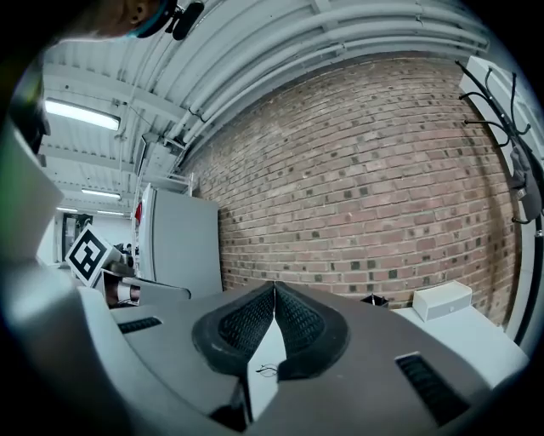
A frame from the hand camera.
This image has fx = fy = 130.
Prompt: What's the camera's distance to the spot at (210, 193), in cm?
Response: 125.5cm

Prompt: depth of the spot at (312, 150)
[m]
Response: 0.711m

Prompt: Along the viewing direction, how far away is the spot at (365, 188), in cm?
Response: 54.8cm

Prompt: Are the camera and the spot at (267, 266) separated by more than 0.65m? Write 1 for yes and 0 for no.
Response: 1

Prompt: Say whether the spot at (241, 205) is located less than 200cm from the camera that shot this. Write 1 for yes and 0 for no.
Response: 1

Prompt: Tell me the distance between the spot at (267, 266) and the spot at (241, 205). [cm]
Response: 49.1cm

